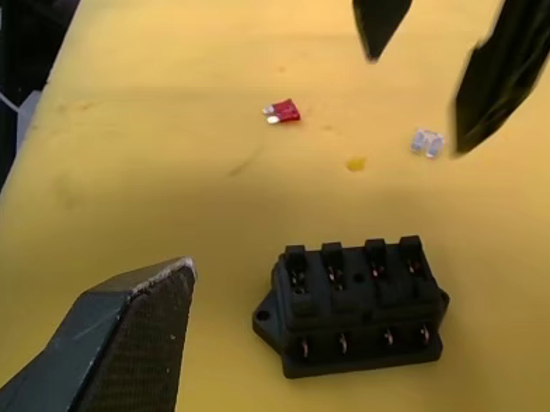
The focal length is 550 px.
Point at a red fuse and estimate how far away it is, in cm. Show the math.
Pixel: (282, 112)
Opposite edges: (264, 114), (297, 109)
Size in pixels = sqrt((297 - 264)**2 + (114 - 109)**2) = 33 px
True size ~ 2.0 cm
Depth = focal length * true size / size in pixels = 550 * 2.0 / 33 = 33.3 cm
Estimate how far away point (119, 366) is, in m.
0.068
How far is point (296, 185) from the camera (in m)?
0.286
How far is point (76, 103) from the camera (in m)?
0.323
